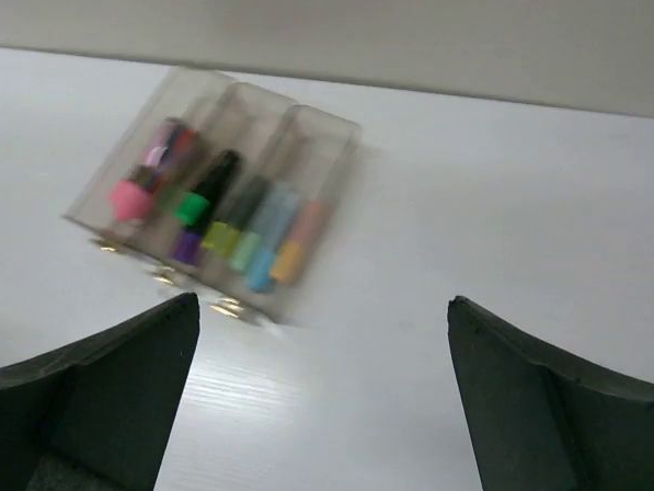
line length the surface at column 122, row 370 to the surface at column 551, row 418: 9 cm
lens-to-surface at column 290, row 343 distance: 45 cm
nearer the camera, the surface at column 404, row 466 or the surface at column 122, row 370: the surface at column 122, row 370
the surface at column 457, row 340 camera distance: 13 cm
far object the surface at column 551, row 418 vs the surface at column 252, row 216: the surface at column 252, row 216
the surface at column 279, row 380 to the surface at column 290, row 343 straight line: 4 cm
